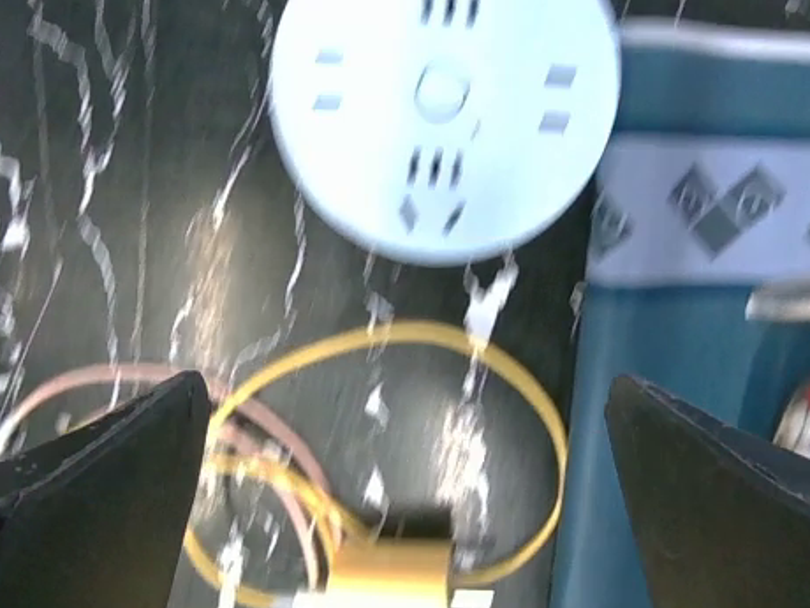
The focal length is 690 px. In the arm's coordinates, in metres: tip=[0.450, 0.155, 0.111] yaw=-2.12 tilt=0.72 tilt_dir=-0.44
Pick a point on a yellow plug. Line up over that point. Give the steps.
Yellow plug: pixel (390, 584)
Spot straight below the gripper: (435, 312)
Offset right in the image ≈ -0.015 m
Offset up in the image ≈ -0.090 m
Image right, in the arm's axes = (cos(yaw), sin(yaw)) = (cos(-2.12), sin(-2.12)) = (-0.522, -0.853)
Image up, in the arm's axes = (-sin(yaw), cos(yaw)) = (0.853, -0.522)
Move = offset right × image right + offset up × image up = -0.015 × (-0.522, -0.853) + (-0.090) × (0.853, -0.522) = (-0.069, 0.060) m
Goal = tip + move = (0.450, 0.155) + (-0.069, 0.060) = (0.381, 0.215) m
Distance to move = √((-0.069)² + 0.060²) = 0.091 m
Lined up before the move (within 0.02 m)? 0.091 ≥ 0.02, so no
